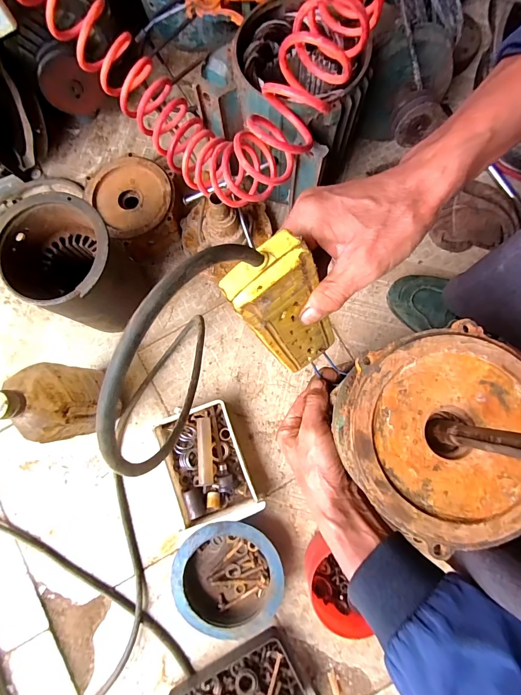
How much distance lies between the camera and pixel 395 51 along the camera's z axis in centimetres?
46.0

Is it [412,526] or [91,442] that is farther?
[91,442]

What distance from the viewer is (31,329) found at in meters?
0.593

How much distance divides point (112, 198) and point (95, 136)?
0.190 meters

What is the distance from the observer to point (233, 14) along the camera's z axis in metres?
0.459

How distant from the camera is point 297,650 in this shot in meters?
0.500

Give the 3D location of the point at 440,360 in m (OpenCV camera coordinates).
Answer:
(0.134, 0.009, 0.259)

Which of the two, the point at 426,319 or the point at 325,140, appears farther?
the point at 426,319

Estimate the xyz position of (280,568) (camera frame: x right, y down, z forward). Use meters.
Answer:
(0.029, 0.309, 0.486)

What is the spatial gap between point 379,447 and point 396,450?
0.041 feet

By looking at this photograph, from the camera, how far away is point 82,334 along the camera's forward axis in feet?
1.907

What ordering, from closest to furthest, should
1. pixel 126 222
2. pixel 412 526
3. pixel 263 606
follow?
pixel 412 526
pixel 263 606
pixel 126 222

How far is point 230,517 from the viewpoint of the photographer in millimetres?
495

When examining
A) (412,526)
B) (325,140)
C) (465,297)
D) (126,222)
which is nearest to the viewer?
(412,526)

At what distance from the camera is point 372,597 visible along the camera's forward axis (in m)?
0.266

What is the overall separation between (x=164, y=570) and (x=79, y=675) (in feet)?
0.610

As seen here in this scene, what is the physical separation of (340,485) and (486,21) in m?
0.904

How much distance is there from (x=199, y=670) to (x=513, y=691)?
447mm

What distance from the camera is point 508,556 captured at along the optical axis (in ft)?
0.783

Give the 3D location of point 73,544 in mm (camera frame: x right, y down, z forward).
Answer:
(-288, 303, 528)

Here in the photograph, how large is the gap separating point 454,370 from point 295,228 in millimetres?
158

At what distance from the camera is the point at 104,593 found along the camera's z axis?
0.513 metres

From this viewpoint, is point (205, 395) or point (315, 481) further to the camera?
point (205, 395)
